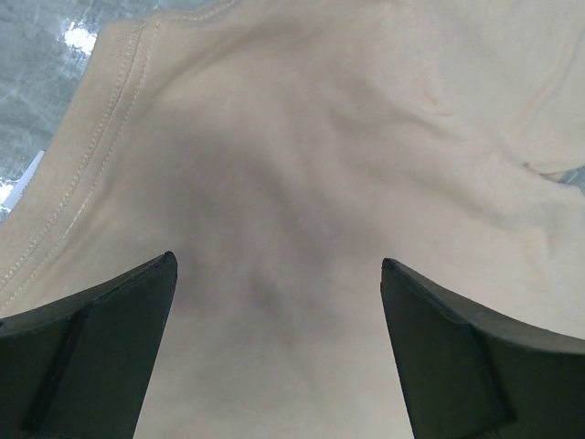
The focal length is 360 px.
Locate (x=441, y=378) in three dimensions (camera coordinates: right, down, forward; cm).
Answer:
(3.7, 3.9, 8.9)

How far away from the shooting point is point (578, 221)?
28.6 centimetres

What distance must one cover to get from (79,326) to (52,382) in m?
0.01

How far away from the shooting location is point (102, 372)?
9.4cm

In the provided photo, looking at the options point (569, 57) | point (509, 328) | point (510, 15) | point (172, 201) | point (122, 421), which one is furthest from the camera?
point (569, 57)

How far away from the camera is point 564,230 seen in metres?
0.28

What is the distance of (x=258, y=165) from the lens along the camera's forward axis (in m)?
0.19

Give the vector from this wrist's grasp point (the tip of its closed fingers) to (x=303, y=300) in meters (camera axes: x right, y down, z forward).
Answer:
(0.013, 0.031, 0.072)

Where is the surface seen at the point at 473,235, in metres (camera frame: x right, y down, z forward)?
(0.130, 0.010, 0.254)

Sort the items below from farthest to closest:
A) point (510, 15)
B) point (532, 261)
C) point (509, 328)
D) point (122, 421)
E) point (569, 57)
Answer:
1. point (532, 261)
2. point (569, 57)
3. point (510, 15)
4. point (122, 421)
5. point (509, 328)

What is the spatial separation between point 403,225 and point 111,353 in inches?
7.28

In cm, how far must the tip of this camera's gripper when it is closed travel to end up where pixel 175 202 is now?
6.8

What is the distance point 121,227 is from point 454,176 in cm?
20.4

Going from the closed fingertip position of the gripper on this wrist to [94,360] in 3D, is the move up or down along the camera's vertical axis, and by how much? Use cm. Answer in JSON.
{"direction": "down", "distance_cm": 1.7}

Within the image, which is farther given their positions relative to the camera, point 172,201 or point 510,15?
point 510,15

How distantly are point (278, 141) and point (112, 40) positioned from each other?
89mm

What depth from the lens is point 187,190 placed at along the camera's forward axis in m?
0.18

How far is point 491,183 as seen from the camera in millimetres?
248

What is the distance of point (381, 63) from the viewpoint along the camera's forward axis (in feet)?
0.66

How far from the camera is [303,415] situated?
24.3cm

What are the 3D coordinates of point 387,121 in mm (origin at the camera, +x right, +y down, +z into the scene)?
(57, -59, 210)

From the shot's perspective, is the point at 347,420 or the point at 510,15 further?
the point at 347,420

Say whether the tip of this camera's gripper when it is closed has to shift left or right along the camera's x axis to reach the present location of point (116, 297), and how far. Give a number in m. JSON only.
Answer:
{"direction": "left", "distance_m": 0.043}

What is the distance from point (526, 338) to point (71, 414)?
9.9cm

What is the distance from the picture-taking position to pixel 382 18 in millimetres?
195

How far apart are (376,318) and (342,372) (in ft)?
0.14

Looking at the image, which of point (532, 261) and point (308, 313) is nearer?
point (308, 313)
